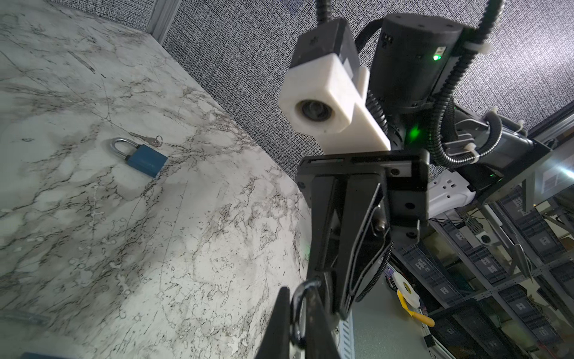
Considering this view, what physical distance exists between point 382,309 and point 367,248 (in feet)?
1.740

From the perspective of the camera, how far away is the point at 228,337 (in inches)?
9.70

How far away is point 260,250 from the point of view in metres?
0.374

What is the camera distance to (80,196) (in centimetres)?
22.8

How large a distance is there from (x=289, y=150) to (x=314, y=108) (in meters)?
0.615

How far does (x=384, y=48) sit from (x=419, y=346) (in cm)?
74.2

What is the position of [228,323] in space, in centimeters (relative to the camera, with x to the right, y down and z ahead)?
(-8.6, 16.7, 25.7)

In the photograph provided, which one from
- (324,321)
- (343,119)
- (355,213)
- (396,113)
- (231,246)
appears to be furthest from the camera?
(231,246)

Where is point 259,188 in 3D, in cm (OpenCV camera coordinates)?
(-8.9, 1.2, 50.1)

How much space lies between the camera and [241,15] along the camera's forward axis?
0.592m

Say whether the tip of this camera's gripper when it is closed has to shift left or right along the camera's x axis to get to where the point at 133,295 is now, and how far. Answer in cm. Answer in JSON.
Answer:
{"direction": "left", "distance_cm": 16.8}

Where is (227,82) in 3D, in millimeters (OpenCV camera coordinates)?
(-228, -314, 666)

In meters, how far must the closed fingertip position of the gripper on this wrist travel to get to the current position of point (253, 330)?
0.233

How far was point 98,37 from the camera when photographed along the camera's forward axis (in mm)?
416

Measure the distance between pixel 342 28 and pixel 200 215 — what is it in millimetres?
314

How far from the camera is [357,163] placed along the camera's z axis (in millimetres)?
155

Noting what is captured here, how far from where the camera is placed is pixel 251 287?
313 millimetres

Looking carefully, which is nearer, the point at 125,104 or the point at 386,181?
the point at 386,181

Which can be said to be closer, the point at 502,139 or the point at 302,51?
the point at 302,51

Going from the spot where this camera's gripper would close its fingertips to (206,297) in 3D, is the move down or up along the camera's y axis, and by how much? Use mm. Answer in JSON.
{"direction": "down", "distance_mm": 85}

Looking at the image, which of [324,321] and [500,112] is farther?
[500,112]

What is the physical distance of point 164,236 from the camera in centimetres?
26.7

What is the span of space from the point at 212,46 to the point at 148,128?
0.415 meters

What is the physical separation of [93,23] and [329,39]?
2.026 feet

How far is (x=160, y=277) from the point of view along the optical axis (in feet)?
0.770

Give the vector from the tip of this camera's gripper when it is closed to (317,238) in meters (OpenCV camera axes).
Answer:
(0.015, -0.017, 0.039)

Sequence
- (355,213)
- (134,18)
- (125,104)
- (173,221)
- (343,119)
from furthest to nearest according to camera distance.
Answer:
(134,18) > (125,104) > (173,221) > (355,213) > (343,119)
